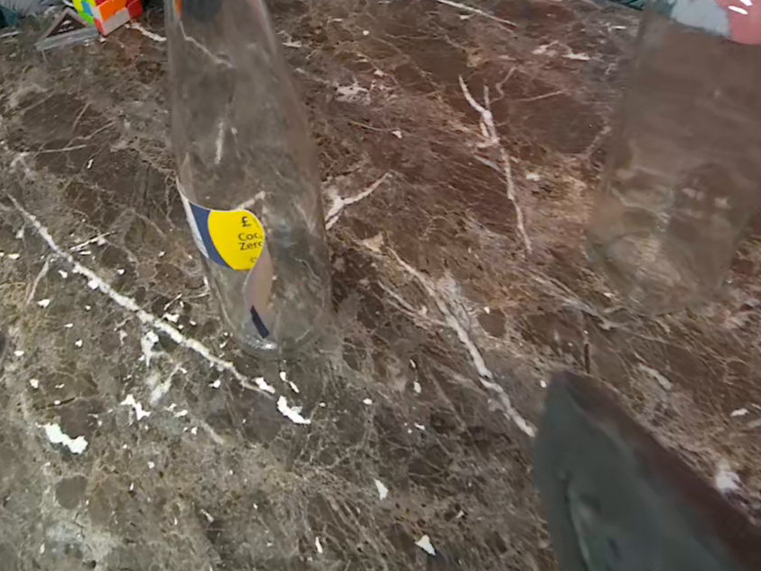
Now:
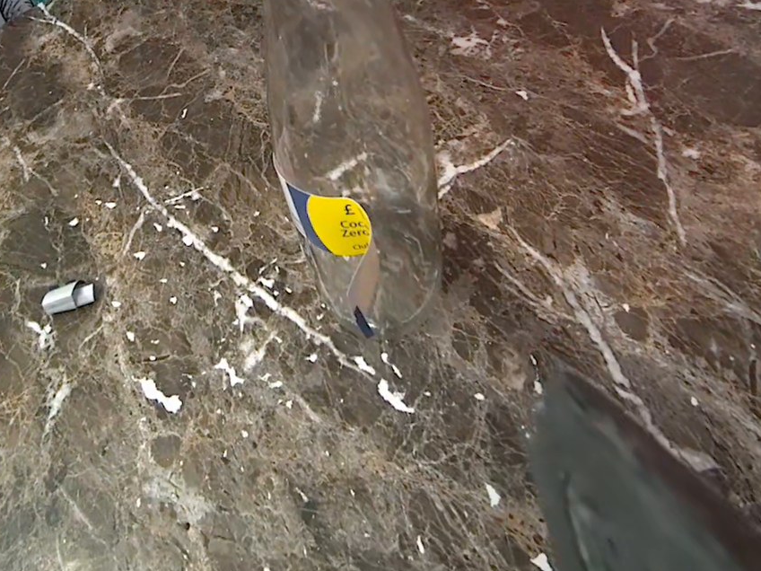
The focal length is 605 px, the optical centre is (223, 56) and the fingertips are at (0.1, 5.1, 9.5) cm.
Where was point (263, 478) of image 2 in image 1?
[169, 505]
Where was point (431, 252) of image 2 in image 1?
[321, 275]
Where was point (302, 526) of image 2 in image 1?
[208, 546]
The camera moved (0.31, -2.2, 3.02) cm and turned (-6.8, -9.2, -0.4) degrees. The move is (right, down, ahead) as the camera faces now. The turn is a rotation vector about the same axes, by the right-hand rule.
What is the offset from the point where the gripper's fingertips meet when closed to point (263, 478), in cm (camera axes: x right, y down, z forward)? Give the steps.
Match in image 1: (169, 505)
Lens distortion: small
With the camera's turn undone = (169, 505) rotated by (6.8, 9.2, 0.4) degrees = (264, 402)
Parallax in y = 402 − 478 = -76 px
Pixels from centre = 402 − 56 = 346 px
Depth = (focal length × move down − pixels from centre × move ahead) / parallax = (605 × (-2.2) − 346 × 3.02) / (-76) = (-1331 − 1044.92) / (-76) = -2375.92 / (-76) = 31.3 cm
Right of the camera ≈ 2.1 cm
Down from the camera ≈ 20.4 cm
From the fingertips = (right, down, depth) − fingertips = (2.1, 20.4, 31.3) − (0.1, 5.1, 9.5) = (2.0, 15.3, 21.8) cm
Is that point where the fingertips would close? no
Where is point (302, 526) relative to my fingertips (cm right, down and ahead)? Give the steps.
Match in image 1: (208, 546)
Lens distortion: small
With the camera's turn undone = (208, 546) rotated by (6.8, 9.2, 0.4) degrees = (300, 441)
Parallax in y = 441 − 526 = -85 px
Pixels from centre = 441 − 56 = 385 px
Depth = (focal length × move down − pixels from centre × move ahead) / parallax = (605 × (-2.2) − 385 × 3.02) / (-85) = (-1331 − 1162.7) / (-85) = -2493.7 / (-85) = 29.3 cm
Right of the camera ≈ 3.9 cm
Down from the camera ≈ 21.3 cm
From the fingertips = (right, down, depth) − fingertips = (3.9, 21.3, 29.3) − (0.1, 5.1, 9.5) = (3.8, 16.2, 19.8) cm
Is that point where the fingertips would close? no
